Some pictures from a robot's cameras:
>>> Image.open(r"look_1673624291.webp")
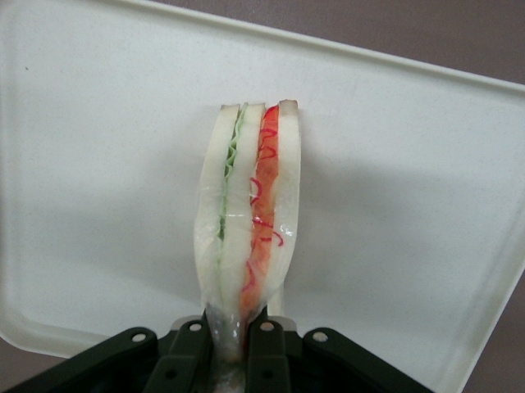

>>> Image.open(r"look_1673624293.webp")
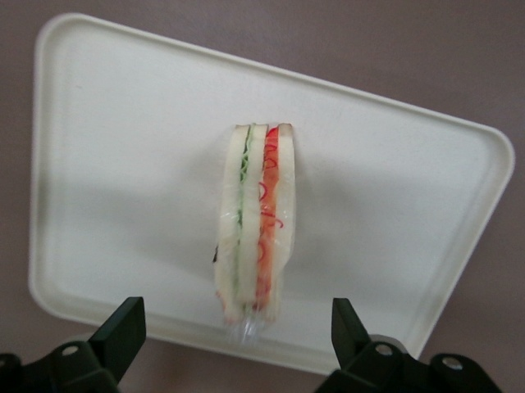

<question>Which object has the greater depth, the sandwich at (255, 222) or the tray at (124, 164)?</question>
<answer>the tray</answer>
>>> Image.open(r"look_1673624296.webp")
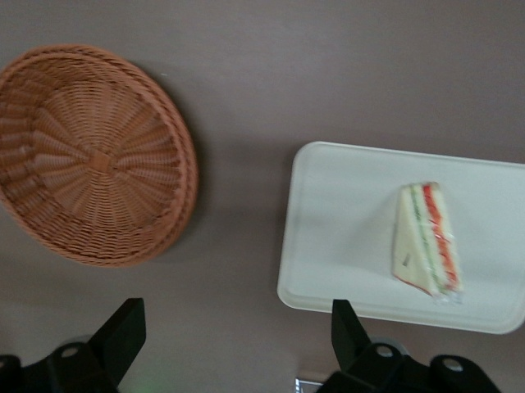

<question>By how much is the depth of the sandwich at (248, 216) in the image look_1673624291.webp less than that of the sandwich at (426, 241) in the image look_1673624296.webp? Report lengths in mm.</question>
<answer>250 mm</answer>
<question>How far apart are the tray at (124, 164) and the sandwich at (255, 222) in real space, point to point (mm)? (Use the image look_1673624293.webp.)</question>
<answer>135 mm</answer>
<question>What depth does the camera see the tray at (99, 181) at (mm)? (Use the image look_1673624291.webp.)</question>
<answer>220 mm</answer>
